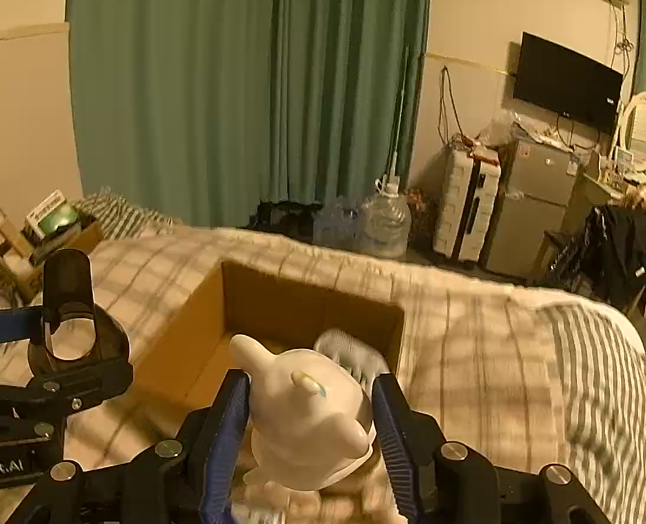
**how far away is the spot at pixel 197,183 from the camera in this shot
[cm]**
159.0 centimetres.

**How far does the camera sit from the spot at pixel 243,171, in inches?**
79.7 inches.

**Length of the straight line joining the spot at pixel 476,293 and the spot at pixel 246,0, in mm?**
1849 millimetres.

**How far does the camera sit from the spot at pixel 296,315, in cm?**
42.4 centimetres.

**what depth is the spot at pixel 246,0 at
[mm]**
1528 millimetres.

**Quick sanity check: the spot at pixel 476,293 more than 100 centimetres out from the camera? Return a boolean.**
False

